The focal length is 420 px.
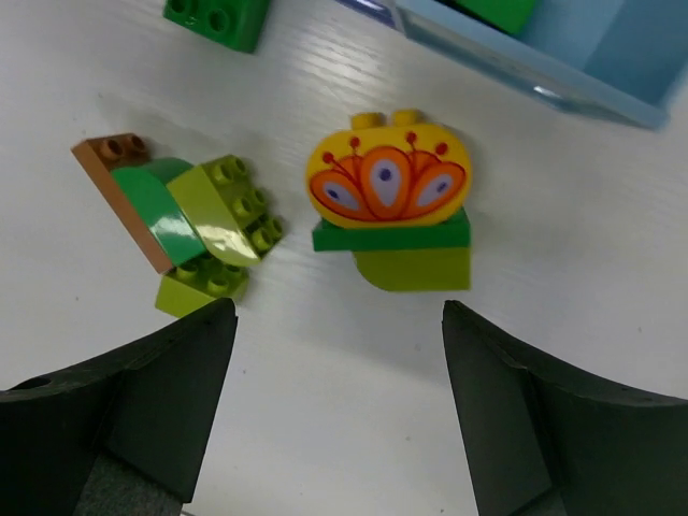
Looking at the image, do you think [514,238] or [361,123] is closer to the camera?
[361,123]

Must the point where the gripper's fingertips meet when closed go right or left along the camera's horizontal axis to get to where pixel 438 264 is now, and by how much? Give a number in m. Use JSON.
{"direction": "right", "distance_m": 0.040}

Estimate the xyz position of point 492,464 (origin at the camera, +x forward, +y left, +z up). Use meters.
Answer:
(0.095, -0.032, -0.048)

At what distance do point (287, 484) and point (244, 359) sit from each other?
9.7 cm

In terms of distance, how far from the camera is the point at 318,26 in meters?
0.17

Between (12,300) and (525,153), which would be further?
(12,300)

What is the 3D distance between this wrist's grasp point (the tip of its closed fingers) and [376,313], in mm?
70

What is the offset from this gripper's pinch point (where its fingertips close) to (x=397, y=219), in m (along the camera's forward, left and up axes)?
(0.016, -0.023, 0.033)

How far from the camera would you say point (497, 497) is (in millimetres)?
93

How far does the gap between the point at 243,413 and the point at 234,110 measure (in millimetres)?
174

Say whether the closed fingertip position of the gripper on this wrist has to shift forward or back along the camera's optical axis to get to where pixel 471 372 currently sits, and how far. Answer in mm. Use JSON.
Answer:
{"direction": "back", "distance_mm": 37}

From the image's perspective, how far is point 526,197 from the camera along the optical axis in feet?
0.61

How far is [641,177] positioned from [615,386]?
0.14 m

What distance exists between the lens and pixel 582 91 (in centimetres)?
10.1

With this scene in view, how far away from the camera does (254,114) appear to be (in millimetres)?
188

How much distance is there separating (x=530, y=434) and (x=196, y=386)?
8.5cm

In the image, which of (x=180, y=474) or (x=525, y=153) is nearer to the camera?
(x=180, y=474)

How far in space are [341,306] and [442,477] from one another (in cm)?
12.6

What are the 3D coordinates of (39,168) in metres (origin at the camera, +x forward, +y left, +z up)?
(0.213, 0.161, 0.044)

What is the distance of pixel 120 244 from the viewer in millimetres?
223

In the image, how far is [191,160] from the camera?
0.657 ft

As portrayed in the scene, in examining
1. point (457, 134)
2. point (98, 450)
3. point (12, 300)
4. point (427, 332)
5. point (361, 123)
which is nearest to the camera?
point (98, 450)

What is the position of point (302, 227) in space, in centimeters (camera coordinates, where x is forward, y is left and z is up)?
(20.5, 2.5, 1.3)

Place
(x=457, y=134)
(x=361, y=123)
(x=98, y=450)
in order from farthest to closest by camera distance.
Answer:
(x=457, y=134), (x=361, y=123), (x=98, y=450)

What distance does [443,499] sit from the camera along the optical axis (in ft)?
0.84

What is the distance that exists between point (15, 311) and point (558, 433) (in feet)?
0.98

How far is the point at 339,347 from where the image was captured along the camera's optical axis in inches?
8.94
